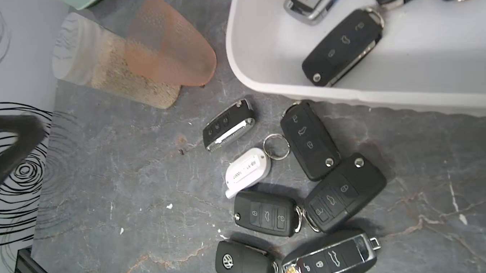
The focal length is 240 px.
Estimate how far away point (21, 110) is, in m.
0.588
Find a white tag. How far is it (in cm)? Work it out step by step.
Location: (246, 168)
Edge pixels: (236, 159), (253, 185)
Size in the image = sqrt((253 - 236)^2 + (185 - 159)^2) = 31 px
Real size ≈ 3.2 cm
Depth = focal length * real size / size in the image = 240 * 3.2 / 31 = 24.8 cm
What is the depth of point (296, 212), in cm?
21.1
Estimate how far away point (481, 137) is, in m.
0.158
